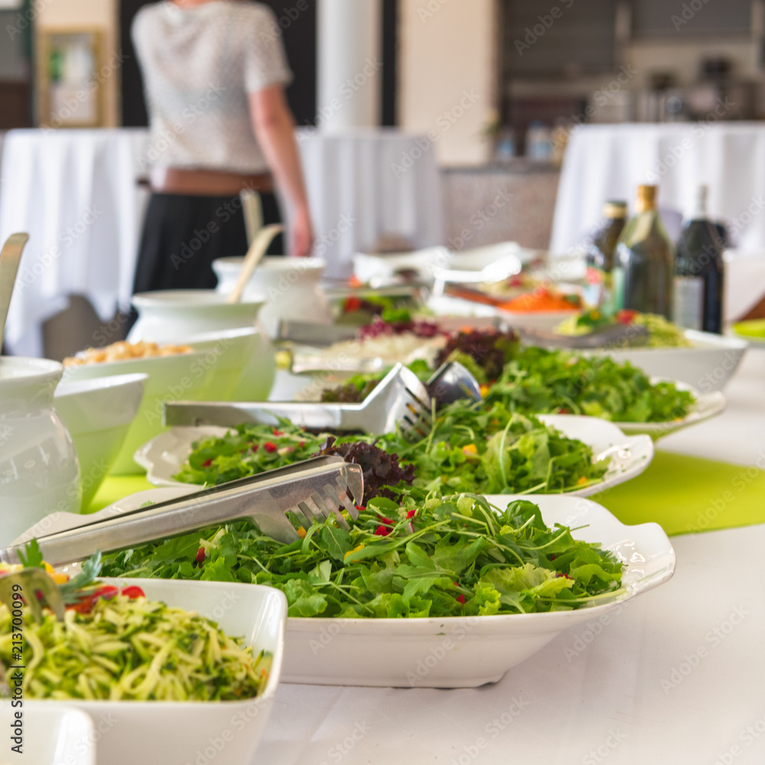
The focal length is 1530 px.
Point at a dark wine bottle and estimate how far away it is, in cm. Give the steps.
Location: (698, 271)
Edges: (698, 328), (700, 186)
Size in pixels = sqrt((700 - 698)^2 + (328 - 186)^2) = 142 px
Actual size ≈ 27.6 cm
Depth = focal length * actual size / size in pixels = 1530 * 27.6 / 142 = 297.4 cm
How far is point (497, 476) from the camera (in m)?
1.867
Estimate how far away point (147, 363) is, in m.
2.108
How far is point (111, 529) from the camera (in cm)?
153.2
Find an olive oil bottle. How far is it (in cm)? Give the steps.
Location: (645, 259)
Edges: (645, 186), (645, 313)
Size in pixels = 313 - 186 = 127 px
Actual size ≈ 25.4 cm
Depth = focal length * actual size / size in pixels = 1530 * 25.4 / 127 = 306.0 cm
